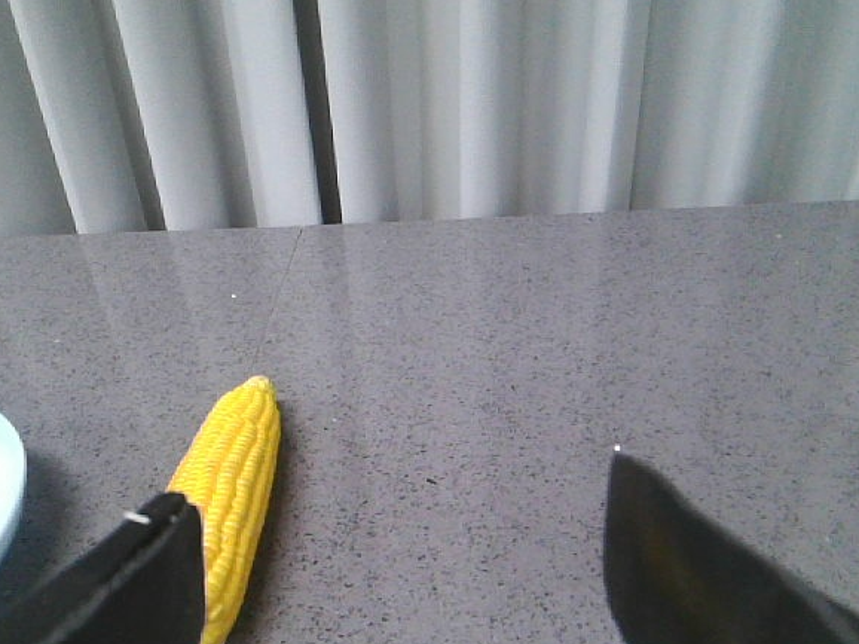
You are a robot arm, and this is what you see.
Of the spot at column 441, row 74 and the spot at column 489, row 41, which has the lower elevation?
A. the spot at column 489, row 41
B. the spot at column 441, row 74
B
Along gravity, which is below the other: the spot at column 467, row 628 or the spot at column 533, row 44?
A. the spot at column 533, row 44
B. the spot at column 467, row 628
B
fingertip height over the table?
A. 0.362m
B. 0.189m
B
